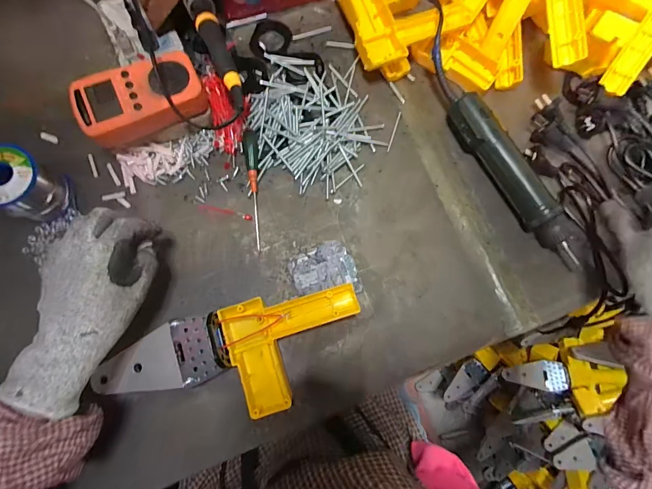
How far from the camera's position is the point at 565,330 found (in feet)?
2.779

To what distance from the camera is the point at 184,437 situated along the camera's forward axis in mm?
360

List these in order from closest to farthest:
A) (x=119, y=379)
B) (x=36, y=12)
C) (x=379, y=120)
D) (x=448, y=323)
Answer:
(x=119, y=379) → (x=448, y=323) → (x=379, y=120) → (x=36, y=12)

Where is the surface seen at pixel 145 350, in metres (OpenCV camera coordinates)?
(-0.185, 0.109, 0.349)

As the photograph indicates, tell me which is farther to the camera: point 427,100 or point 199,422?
point 427,100

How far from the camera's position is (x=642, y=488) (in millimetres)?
306

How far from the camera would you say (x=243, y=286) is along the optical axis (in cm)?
39.5

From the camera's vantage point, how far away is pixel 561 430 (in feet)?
2.819

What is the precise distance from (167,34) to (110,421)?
0.443 m

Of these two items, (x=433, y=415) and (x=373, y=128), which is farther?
(x=433, y=415)

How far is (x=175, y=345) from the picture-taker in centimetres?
35.3

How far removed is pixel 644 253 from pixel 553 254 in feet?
0.356

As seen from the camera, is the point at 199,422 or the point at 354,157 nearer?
the point at 199,422

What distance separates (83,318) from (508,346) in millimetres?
935

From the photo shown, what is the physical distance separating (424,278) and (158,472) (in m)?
0.352

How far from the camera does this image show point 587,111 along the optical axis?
44.8 centimetres

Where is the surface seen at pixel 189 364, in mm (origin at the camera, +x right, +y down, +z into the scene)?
(-139, 122, 348)

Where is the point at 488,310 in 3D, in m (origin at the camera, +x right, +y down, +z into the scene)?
(0.193, 0.078, 0.406)

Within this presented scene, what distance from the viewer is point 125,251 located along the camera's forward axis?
0.296 metres

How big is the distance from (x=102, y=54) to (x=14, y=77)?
16.7 cm

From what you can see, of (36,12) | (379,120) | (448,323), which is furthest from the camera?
(36,12)

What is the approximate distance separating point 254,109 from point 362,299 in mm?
265

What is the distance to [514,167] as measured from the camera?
1.347 feet
